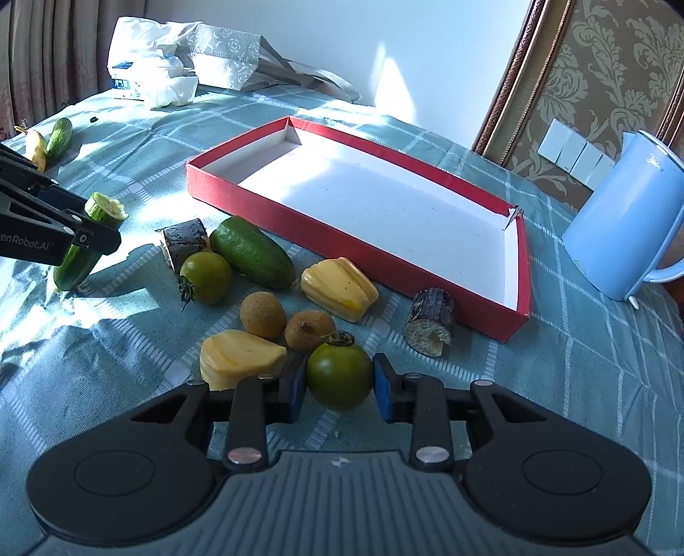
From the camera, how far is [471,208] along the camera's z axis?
0.354 metres

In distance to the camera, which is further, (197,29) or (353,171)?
(197,29)

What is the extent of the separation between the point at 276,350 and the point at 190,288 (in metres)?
0.068

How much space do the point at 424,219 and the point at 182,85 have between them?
1.428 feet

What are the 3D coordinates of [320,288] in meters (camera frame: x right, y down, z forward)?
(-0.012, 0.002, 0.211)

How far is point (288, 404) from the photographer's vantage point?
8.9cm

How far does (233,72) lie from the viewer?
480 millimetres

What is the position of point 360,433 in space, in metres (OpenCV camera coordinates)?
(0.012, 0.086, 0.170)

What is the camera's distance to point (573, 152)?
0.492m

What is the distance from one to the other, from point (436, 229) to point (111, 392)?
31.4 centimetres

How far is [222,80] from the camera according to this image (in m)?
0.483

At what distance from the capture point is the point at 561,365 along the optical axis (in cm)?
23.5

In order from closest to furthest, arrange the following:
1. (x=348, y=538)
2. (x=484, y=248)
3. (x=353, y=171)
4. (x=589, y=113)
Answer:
(x=348, y=538) → (x=484, y=248) → (x=353, y=171) → (x=589, y=113)

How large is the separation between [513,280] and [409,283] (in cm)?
12.0

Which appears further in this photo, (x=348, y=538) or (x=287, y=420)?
(x=287, y=420)

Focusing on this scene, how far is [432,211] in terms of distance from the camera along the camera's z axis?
34.0 centimetres

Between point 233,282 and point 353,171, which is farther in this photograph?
point 353,171

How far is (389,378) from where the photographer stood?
0.106 m

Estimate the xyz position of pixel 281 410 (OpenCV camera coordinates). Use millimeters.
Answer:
(-17, 37, 89)

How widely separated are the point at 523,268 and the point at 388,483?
0.272 metres

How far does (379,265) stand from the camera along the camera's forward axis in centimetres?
23.3

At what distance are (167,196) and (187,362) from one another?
18.1cm

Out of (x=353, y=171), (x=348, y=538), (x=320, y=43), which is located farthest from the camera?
(x=320, y=43)
